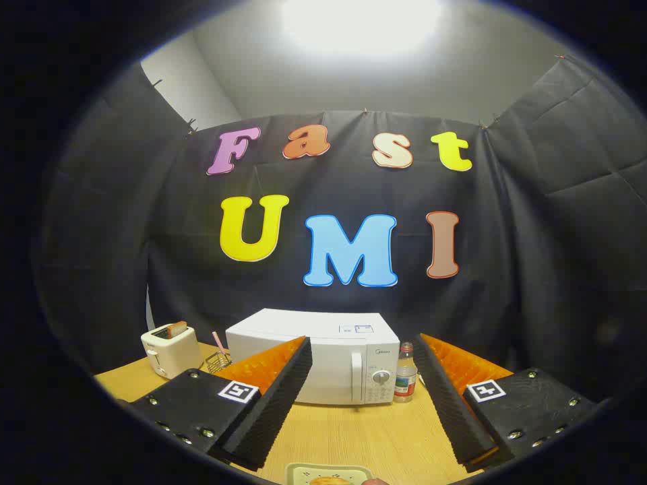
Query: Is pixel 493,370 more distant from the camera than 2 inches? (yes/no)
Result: Yes
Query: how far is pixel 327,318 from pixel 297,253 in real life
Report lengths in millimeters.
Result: approx 322 millimeters
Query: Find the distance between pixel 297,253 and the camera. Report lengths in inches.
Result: Estimated at 32.7 inches.
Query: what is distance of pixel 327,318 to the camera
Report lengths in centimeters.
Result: Roughly 60.2 centimeters.
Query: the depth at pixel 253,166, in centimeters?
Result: It's about 94.7 centimeters away.
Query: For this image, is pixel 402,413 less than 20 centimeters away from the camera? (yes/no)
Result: No
